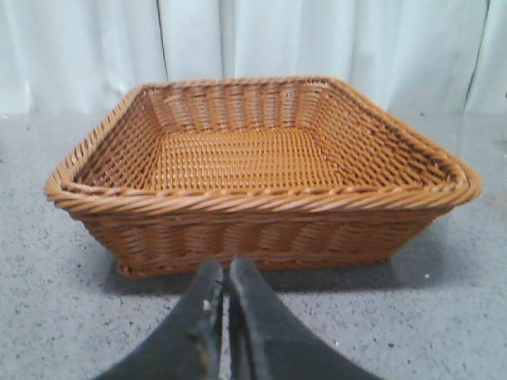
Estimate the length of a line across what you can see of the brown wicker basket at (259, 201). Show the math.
Physical span ≈ 24.1 cm
Opposite edges: (46, 185), (463, 162)
Span in pixels = √((463 − 46)² + (185 − 162)²) = 418 px
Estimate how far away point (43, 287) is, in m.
0.268
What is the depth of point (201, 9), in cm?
58.9
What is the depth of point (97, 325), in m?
0.236
